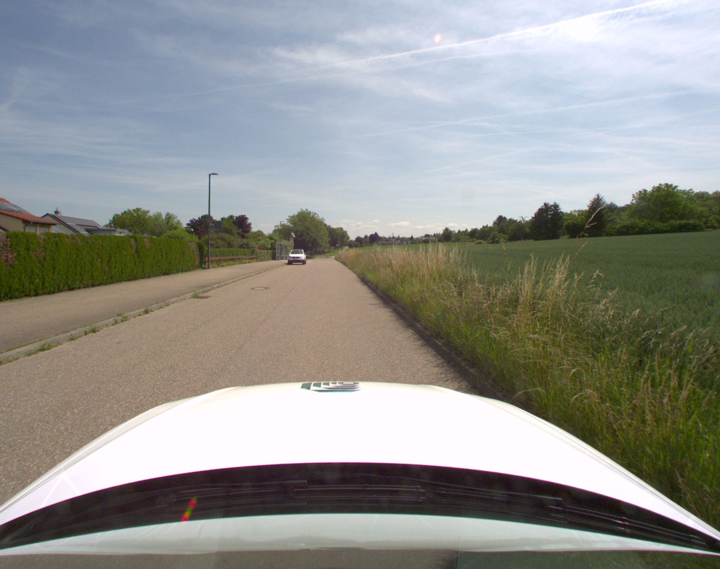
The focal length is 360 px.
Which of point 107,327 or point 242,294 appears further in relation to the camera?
point 242,294

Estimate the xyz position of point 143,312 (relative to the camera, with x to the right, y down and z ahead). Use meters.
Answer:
(-5.21, 0.66, 8.10)

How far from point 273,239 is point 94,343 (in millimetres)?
51733

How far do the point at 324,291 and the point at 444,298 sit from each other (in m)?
7.21

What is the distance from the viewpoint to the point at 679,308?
402 centimetres

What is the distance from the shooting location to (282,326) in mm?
7131

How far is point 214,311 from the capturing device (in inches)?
339

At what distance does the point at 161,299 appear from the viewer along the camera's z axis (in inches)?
382

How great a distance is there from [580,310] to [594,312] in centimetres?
15

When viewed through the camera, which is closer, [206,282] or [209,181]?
[206,282]

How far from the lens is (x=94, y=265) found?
11227 millimetres

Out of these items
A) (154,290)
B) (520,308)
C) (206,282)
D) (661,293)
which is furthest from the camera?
(206,282)

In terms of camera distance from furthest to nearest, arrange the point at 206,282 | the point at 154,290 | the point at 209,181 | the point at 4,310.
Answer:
the point at 209,181, the point at 206,282, the point at 154,290, the point at 4,310

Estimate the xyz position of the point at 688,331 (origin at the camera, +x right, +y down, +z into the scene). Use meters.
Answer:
(2.56, 0.34, 3.14)

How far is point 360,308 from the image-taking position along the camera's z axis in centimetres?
906

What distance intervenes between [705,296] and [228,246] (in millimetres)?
31631

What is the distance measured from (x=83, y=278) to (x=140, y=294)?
2.34 metres

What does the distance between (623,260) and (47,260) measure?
16431 millimetres

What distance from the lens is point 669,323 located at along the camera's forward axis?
3.37 meters

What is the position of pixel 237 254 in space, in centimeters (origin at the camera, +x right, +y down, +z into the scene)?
(-1106, -263, 3061)

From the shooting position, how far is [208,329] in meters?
6.63

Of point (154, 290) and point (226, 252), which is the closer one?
point (154, 290)

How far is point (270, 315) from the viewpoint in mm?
8165
